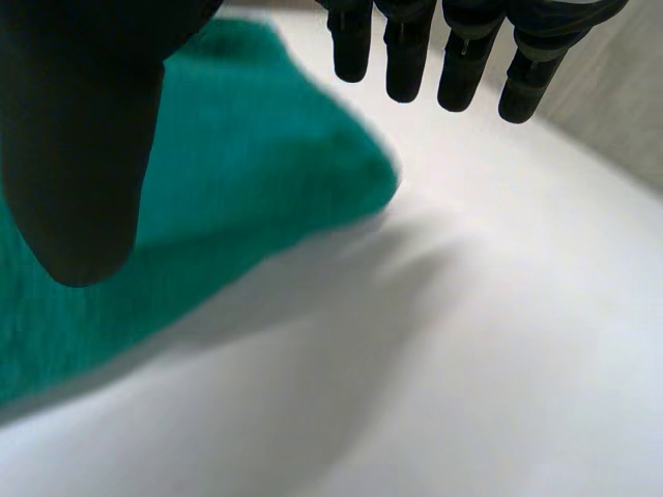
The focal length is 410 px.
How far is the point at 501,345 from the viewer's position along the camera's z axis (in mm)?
199

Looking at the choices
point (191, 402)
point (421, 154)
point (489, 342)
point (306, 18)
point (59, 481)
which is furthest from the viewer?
point (306, 18)

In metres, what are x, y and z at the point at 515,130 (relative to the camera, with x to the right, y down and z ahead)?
(0.223, -0.136, 0.482)

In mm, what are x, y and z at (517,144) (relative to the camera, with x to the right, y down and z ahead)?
(205, -109, 440)

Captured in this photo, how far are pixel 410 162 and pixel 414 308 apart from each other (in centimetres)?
15.0

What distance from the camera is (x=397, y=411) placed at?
154 millimetres

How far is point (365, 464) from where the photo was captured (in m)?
0.136

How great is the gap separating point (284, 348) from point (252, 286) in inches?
1.26

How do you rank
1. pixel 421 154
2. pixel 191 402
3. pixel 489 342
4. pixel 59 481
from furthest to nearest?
pixel 421 154
pixel 489 342
pixel 191 402
pixel 59 481

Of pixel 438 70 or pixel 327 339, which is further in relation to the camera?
pixel 438 70

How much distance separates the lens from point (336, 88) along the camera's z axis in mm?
375

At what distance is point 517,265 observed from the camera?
10.11 inches

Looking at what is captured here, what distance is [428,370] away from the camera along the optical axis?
0.173m

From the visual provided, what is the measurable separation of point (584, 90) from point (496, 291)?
1.480 ft

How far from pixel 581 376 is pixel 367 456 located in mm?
131

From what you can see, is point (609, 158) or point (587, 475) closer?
point (587, 475)

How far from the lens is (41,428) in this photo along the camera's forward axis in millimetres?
113

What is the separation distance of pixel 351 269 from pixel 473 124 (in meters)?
0.312

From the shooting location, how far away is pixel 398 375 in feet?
0.544

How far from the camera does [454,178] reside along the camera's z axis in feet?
1.042

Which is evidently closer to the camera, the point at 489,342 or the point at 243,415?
the point at 243,415

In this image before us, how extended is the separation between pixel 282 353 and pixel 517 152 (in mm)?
368

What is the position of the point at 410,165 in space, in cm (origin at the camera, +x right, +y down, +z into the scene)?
(6.3, -6.0, 30.9)
